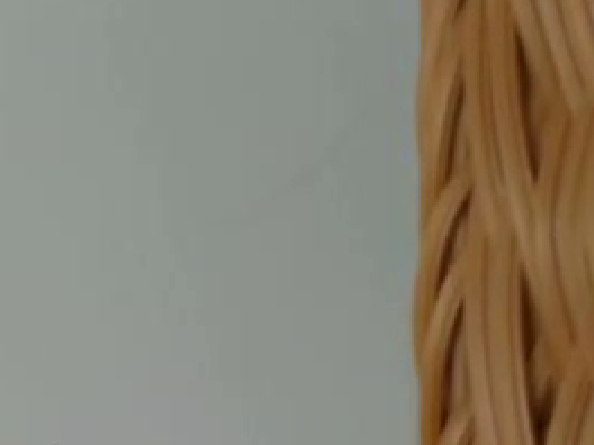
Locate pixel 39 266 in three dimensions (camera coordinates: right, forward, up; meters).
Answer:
(-0.043, 0.230, -0.007)

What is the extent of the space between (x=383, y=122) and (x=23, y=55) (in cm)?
6.9

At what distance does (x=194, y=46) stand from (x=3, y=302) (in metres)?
0.06

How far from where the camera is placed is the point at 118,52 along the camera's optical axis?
241mm

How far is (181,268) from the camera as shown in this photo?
0.24m

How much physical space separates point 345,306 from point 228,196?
0.097ft

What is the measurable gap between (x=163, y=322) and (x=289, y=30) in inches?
2.34

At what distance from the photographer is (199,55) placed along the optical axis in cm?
24.7

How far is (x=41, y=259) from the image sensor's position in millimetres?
231

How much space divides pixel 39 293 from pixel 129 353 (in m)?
0.02

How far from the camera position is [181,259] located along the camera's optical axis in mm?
241

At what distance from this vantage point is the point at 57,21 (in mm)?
237

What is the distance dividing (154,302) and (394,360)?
0.05 metres

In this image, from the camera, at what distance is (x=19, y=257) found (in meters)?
0.23

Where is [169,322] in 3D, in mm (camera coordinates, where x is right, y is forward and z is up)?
(-22, 239, -17)

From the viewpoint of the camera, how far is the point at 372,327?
0.836ft

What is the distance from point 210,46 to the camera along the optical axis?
0.25m

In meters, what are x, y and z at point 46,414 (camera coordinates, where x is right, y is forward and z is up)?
(-0.042, 0.228, -0.032)
